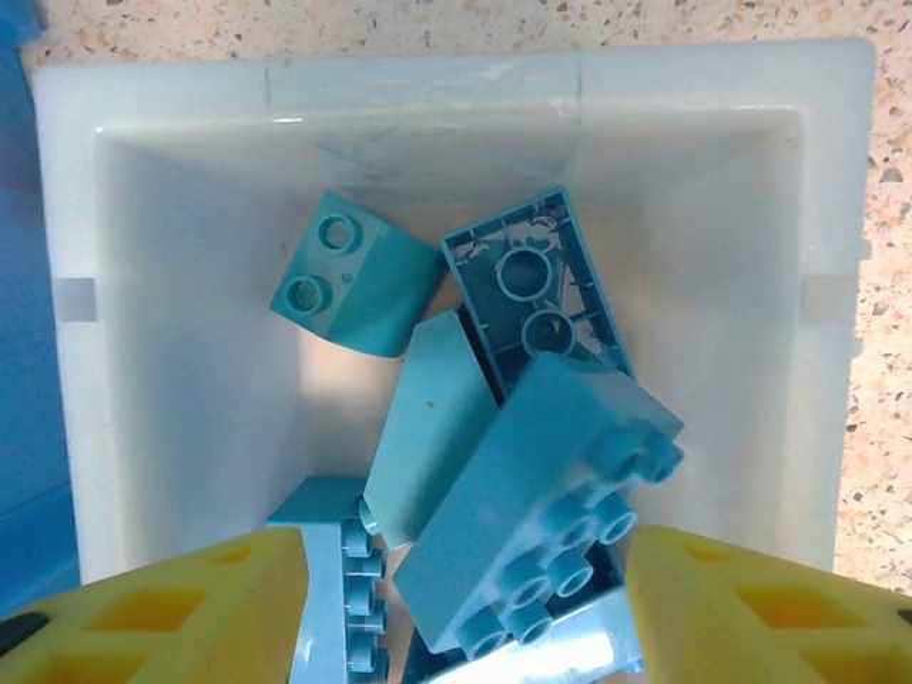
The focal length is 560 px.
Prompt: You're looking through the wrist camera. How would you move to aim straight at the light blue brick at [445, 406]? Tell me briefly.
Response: Move 0.5 centimetres left and 0.3 centimetres up.

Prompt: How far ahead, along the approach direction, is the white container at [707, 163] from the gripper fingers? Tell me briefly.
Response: 3.2 centimetres from the fingertips.

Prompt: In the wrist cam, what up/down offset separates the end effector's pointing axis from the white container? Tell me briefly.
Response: You need 5.8 centimetres up.

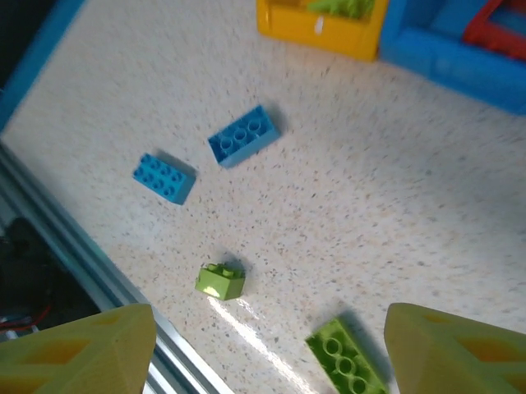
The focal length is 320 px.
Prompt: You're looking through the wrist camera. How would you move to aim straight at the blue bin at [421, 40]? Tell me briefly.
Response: Move 11.0 centimetres right and 7.4 centimetres up.

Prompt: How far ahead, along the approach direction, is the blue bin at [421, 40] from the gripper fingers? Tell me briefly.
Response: 18.8 centimetres from the fingertips.

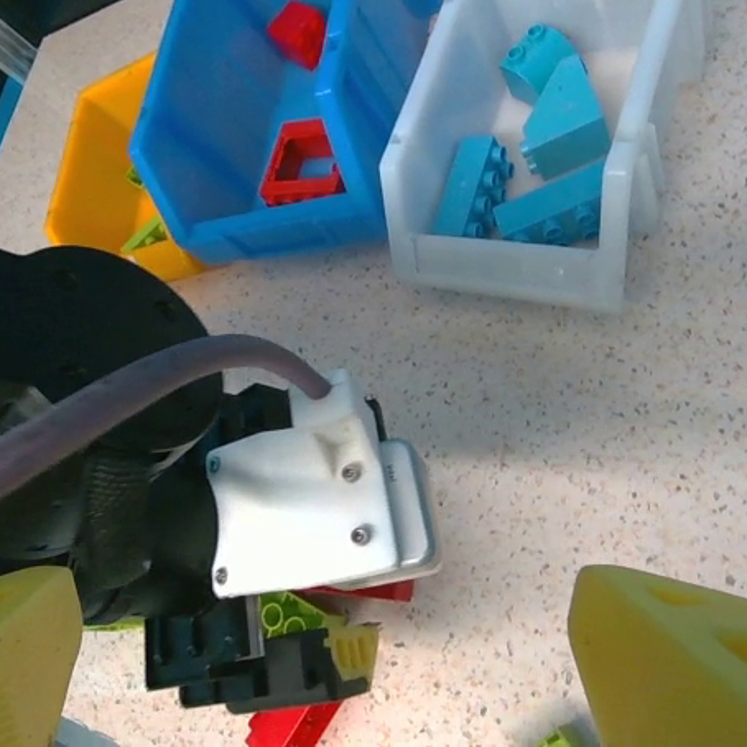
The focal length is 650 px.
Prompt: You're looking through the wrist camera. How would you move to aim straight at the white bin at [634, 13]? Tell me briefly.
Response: Move 16.8 centimetres right and 8.7 centimetres up.

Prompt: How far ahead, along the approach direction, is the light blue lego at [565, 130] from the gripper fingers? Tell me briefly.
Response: 28.0 centimetres from the fingertips.

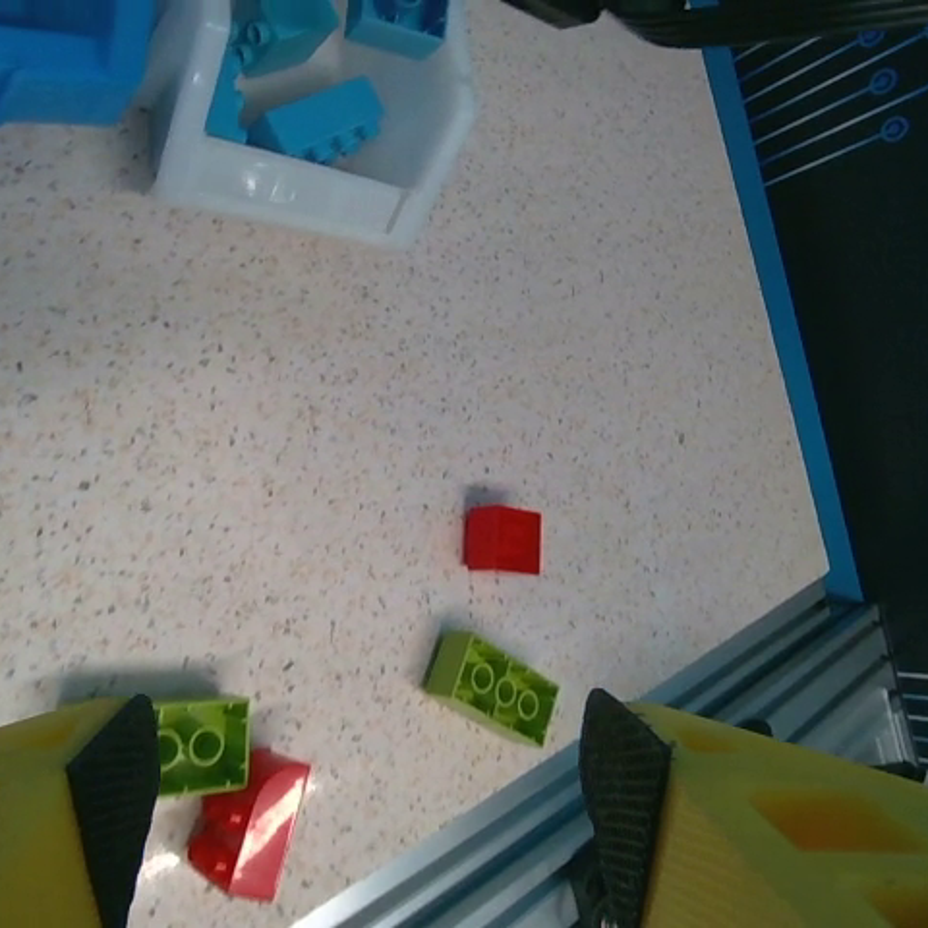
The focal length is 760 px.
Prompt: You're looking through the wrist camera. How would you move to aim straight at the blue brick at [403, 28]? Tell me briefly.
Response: Move 1.0 centimetres right and 9.2 centimetres up.

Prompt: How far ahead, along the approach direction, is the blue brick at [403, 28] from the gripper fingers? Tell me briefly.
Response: 28.0 centimetres from the fingertips.

